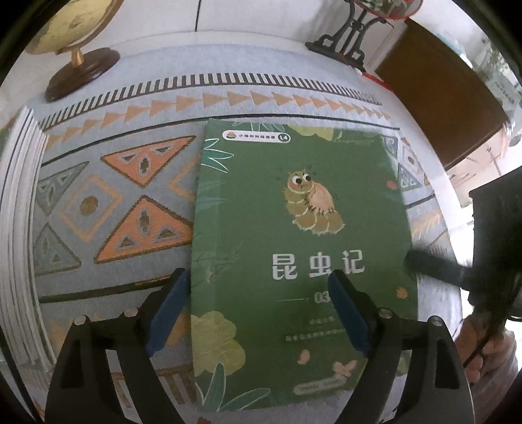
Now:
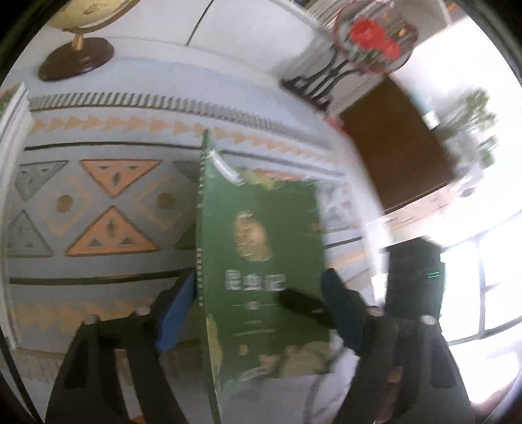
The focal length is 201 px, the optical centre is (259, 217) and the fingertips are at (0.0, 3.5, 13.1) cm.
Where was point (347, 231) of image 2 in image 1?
[420, 188]
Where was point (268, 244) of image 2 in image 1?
[335, 211]
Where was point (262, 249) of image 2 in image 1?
[328, 217]
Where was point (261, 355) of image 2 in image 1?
[335, 363]
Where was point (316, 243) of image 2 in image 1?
[396, 203]
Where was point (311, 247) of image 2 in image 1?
[390, 209]
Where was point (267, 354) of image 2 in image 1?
[343, 361]
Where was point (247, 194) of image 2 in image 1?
[306, 155]
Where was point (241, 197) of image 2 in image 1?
[295, 158]
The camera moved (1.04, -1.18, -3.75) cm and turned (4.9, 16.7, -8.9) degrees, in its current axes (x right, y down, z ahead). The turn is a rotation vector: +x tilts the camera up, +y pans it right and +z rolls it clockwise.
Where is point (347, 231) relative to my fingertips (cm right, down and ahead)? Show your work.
In image 1: (420, 188)
Lens distortion: too large to triangulate
Depth by eye ≈ 32.1 cm
Right of the camera ≈ 15.3 cm
Down from the camera ≈ 2.3 cm
Offset = (right, down, depth) - fingertips = (15.3, 2.3, 32.1) - (0.0, 3.5, 13.1) = (15.3, -1.2, 19.0) cm
Between the fingers? no
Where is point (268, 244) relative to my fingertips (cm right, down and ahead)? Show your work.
In image 1: (335, 211)
Lens distortion: too large to triangulate
Depth by eye ≈ 19.6 cm
Right of the camera = (x - centre x) * depth / focal length = (268 - 259) * 19.6 / 201 = 0.9 cm
Down from the camera = (y - centre y) * depth / focal length = (244 - 217) * 19.6 / 201 = 2.6 cm
Offset = (right, down, depth) - fingertips = (0.9, 2.6, 19.6) - (0.0, 3.5, 13.1) = (0.9, -0.9, 6.5) cm
Between the fingers? no
